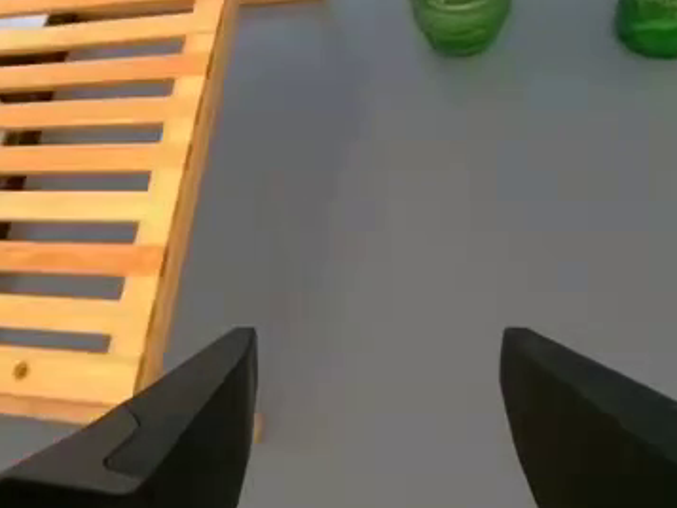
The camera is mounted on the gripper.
<question>What's the camera's distance to the spot at pixel (78, 308), in metres? Just the number.</question>
<answer>0.267</answer>
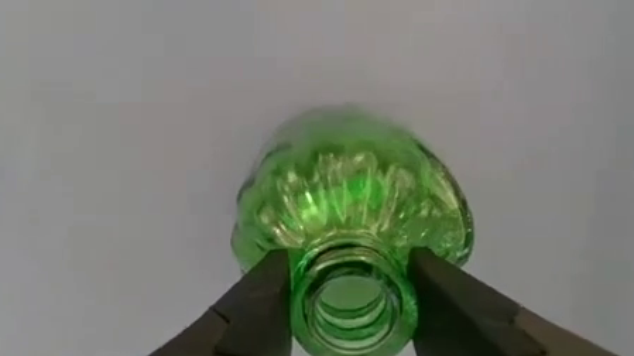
<question>What's the camera's distance to the spot at pixel (261, 12), in metres? Just the number.</question>
<answer>0.172</answer>
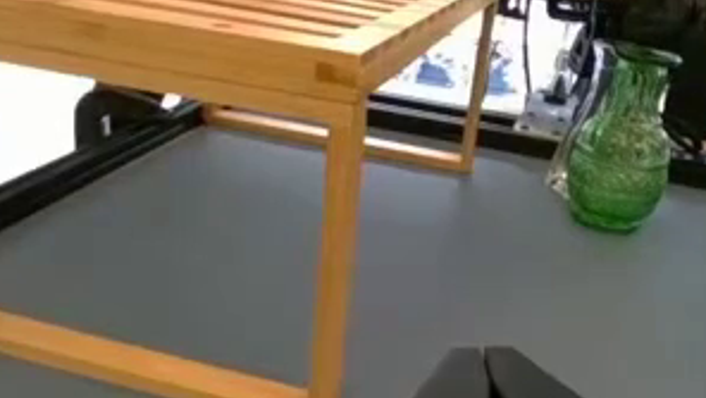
<question>What's the camera's distance to the spot at pixel (249, 77), in metres? Just the number.</question>
<answer>0.283</answer>
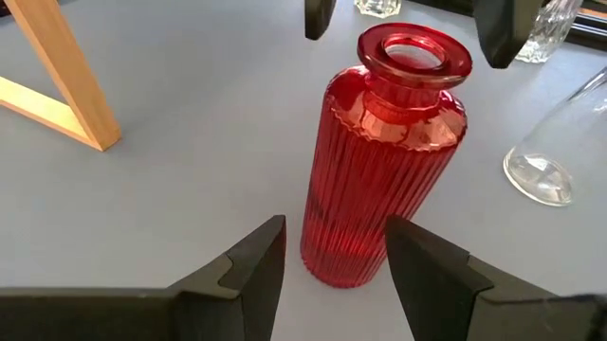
<question>What's the camera's distance to the spot at pixel (442, 63), in metres? Just the number.</question>
<answer>0.092</answer>
